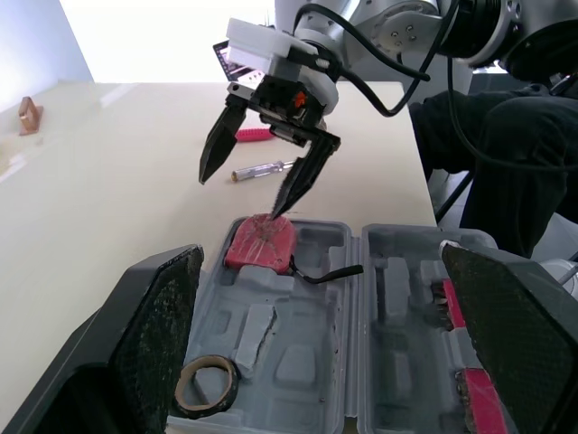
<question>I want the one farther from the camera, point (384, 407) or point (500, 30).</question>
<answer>Seen from the camera, of point (384, 407) and point (500, 30) the further one is point (500, 30).</answer>
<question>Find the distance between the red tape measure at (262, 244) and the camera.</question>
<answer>From where the picture was taken, the red tape measure at (262, 244) is about 32.5cm away.</answer>
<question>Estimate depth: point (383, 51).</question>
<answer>In this image, the depth of point (383, 51) is roughly 31.4cm.</answer>
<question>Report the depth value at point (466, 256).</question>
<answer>Point (466, 256) is at a depth of 9.1cm.</answer>
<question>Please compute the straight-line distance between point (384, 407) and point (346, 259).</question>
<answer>The distance from point (384, 407) to point (346, 259) is 12.1cm.</answer>
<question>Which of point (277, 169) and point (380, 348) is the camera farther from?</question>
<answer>For point (277, 169) versus point (380, 348), the deeper object is point (277, 169).</answer>
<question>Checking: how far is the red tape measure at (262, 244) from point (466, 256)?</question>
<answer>The distance of the red tape measure at (262, 244) from point (466, 256) is about 24.5cm.</answer>
